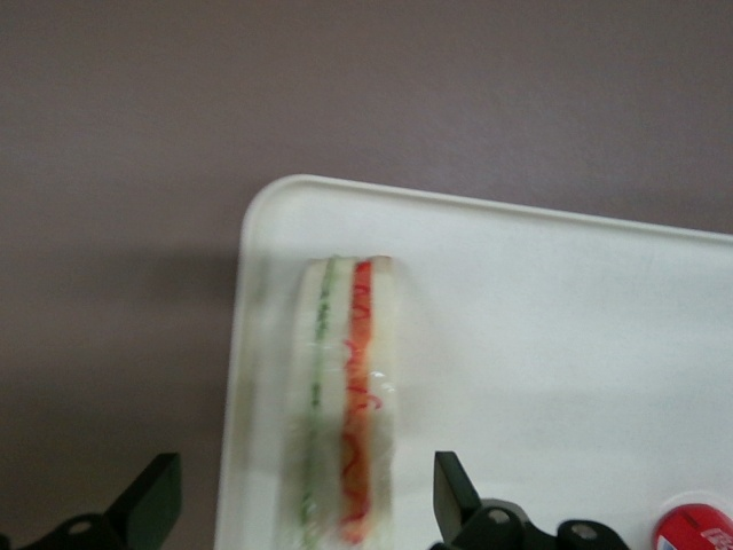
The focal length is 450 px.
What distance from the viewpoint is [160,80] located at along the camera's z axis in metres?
0.252

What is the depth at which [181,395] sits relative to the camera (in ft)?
0.895

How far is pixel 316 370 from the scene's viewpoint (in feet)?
0.700

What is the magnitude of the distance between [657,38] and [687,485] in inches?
10.35

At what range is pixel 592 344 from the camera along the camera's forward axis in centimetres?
26.2

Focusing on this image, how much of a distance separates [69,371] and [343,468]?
194mm

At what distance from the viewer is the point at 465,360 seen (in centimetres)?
26.4

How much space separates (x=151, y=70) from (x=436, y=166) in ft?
0.562

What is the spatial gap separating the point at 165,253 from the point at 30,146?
0.099m

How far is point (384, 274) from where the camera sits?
0.803ft

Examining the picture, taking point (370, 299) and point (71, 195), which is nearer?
point (370, 299)

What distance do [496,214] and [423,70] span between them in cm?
9.1

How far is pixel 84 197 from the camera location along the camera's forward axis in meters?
0.260

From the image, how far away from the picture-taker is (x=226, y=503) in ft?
0.905

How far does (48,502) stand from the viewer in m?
0.283

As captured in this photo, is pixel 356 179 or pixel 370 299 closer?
pixel 370 299

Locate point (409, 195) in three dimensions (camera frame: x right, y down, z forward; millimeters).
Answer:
(23, -49, 254)

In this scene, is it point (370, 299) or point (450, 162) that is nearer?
point (370, 299)

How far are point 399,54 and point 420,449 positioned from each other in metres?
0.231

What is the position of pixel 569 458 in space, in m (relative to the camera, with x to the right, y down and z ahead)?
(0.122, 0.109, 0.270)

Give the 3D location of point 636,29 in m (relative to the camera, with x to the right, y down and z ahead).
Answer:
(0.148, -0.139, 0.245)
